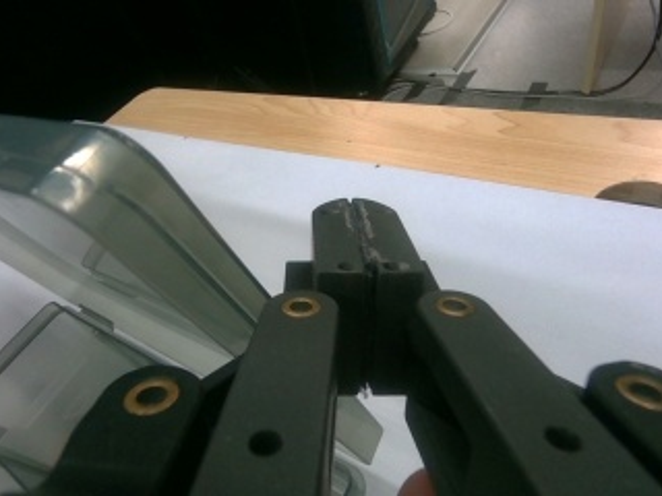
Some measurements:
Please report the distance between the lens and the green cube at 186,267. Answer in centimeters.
Not found
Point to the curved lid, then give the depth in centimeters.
89,197, 7.3 centimetres
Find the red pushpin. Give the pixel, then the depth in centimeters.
Not in frame
